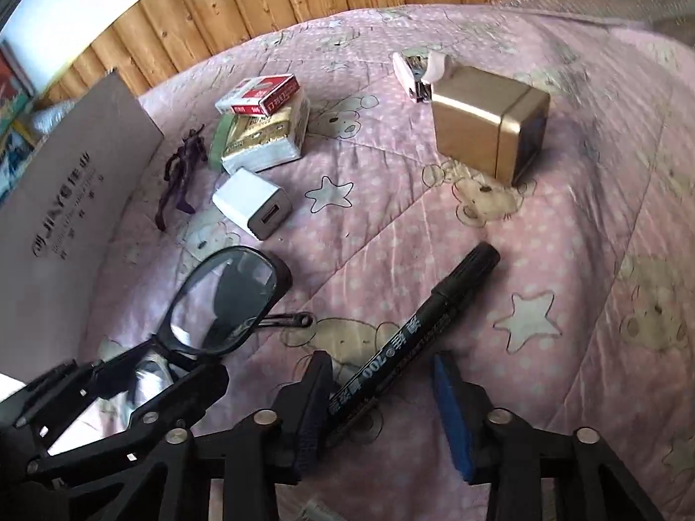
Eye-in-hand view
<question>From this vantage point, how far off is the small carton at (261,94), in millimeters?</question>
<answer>171 millimeters</answer>
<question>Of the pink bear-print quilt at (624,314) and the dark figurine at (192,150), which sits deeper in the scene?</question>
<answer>the dark figurine</answer>
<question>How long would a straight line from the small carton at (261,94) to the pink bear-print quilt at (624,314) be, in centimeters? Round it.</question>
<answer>26 centimeters</answer>
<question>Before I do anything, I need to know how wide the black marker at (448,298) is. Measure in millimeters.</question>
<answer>12 millimeters</answer>
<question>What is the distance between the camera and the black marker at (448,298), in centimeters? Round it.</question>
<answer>12 centimeters</answer>
